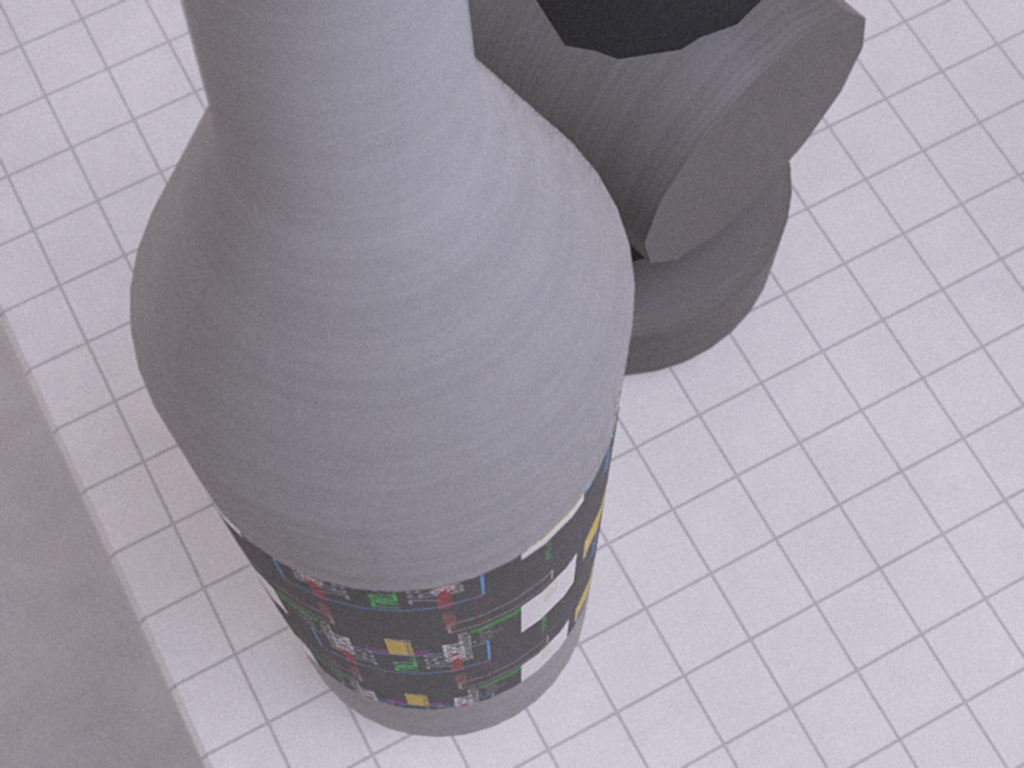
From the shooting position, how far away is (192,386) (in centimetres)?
22.0

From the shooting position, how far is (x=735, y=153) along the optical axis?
0.345m

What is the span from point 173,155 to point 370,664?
19.8 cm

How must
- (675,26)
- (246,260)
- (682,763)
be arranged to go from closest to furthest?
(246,260), (675,26), (682,763)

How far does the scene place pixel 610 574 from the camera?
0.414m

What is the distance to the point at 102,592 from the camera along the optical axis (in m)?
1.346

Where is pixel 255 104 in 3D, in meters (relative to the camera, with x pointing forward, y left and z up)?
(0.166, 0.027, 0.029)

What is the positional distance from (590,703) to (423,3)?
274mm

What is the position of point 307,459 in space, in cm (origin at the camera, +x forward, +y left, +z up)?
(21.7, 2.8, -1.0)

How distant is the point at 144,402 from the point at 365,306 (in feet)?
0.823

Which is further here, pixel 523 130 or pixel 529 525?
pixel 529 525

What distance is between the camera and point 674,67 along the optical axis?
32.3cm

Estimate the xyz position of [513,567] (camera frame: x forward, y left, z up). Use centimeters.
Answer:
(26.6, 0.0, -3.1)

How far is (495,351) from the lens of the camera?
0.686 ft

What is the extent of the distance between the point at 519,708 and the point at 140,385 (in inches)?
5.36

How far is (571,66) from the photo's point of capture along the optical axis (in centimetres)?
33.3

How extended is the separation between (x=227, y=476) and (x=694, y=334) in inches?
8.23

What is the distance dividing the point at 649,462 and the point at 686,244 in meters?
0.078

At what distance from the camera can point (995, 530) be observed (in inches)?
16.46

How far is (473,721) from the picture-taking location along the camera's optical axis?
38.5cm

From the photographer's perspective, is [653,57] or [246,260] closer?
[246,260]

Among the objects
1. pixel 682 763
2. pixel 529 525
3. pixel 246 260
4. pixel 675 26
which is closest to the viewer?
pixel 246 260

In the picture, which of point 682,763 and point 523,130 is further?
point 682,763
